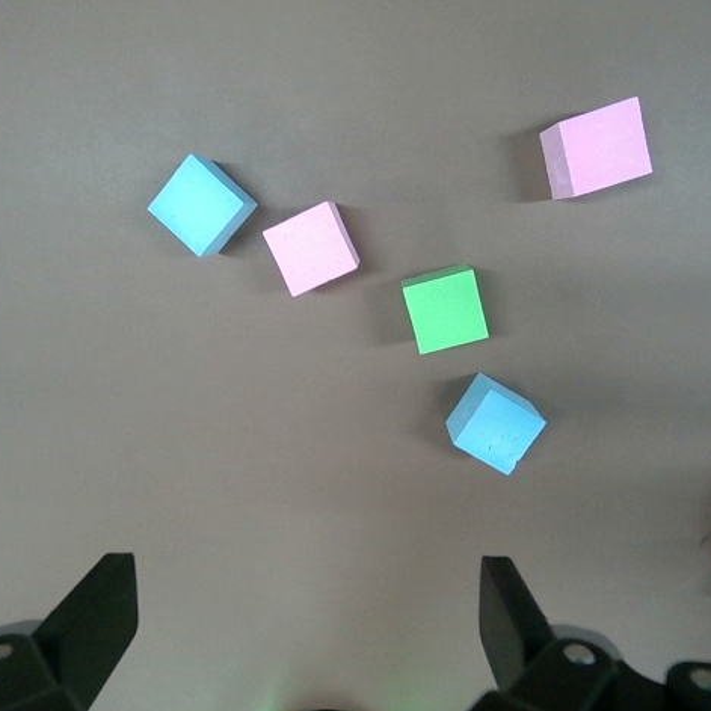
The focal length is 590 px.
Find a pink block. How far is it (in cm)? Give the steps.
Position in the image: (597, 150)
Edges: (585, 113), (607, 185)
Span in the image = √((607 - 585)² + (185 - 113)²) = 75 px
Actual span ≈ 5.8 cm
Depth = focal length × actual span / span in the image = 590 × 5.8 / 75 = 45.6 cm
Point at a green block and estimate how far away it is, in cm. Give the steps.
Position in the image: (441, 298)
Edges: (411, 317), (478, 300)
Span in the image = √((478 - 411)² + (317 - 300)²) = 69 px
Actual span ≈ 5.8 cm
Depth = focal length × actual span / span in the image = 590 × 5.8 / 69 = 49.6 cm
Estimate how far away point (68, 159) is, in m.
0.541
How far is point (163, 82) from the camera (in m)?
0.520
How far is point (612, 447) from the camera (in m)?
0.582
